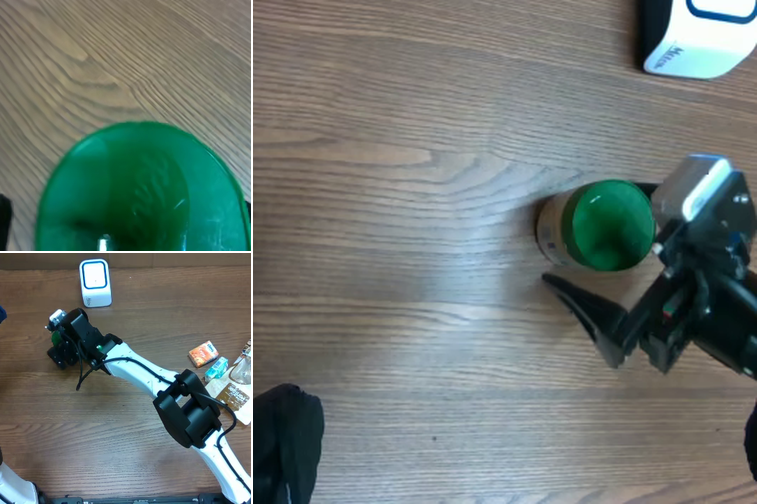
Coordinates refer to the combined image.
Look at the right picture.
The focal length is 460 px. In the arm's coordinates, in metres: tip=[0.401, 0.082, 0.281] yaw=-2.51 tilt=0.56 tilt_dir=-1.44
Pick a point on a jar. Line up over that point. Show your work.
Jar: at (601, 226)
Going straight down, the gripper lands at: (423, 299)
Offset right in the image ≈ 0.114 m
Offset up in the image ≈ 0.057 m
Image right, in the arm's axes = (cos(yaw), sin(yaw)) = (cos(-2.51), sin(-2.51)) = (-0.807, -0.590)
Image up, in the arm's axes = (-sin(yaw), cos(yaw)) = (0.590, -0.807)
Move = offset right × image right + offset up × image up = 0.114 × (-0.807, -0.590) + 0.057 × (0.590, -0.807) = (-0.058, -0.113) m
New position = tip + move = (0.401, 0.082) + (-0.058, -0.113) = (0.343, -0.031) m
Distance to move = √((-0.058)² + (-0.113)²) = 0.127 m
Lined up before the move (within 0.02 m)? 0.127 ≥ 0.02, so no
